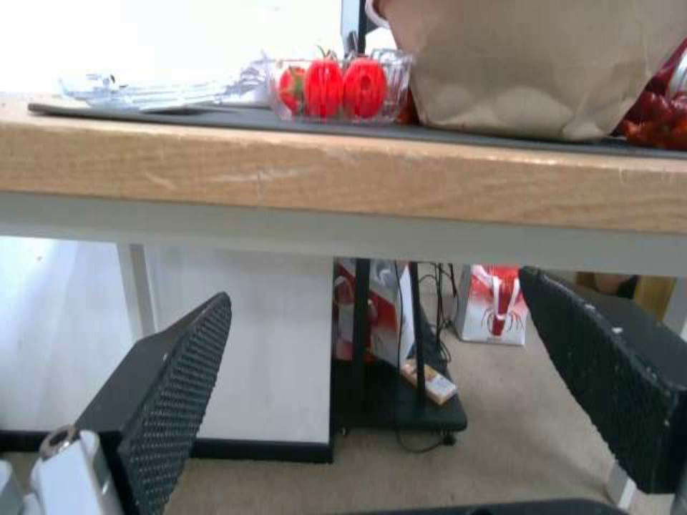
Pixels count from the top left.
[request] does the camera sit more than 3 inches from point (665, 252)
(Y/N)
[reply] Y
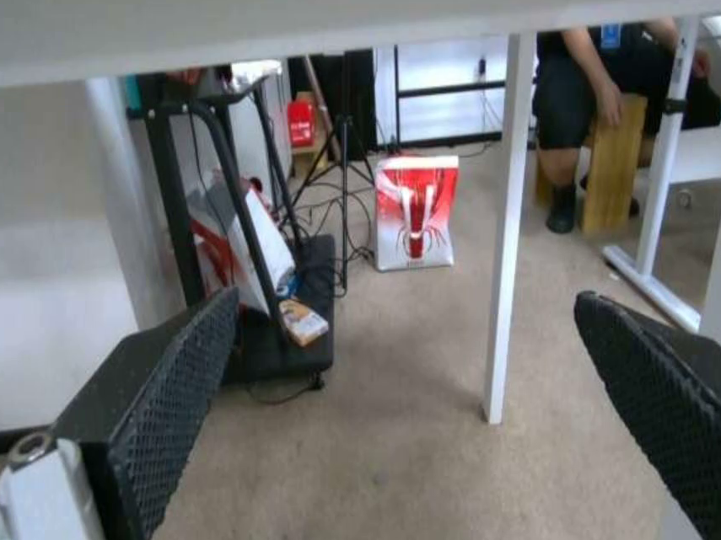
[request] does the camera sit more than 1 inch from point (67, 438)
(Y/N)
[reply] Y
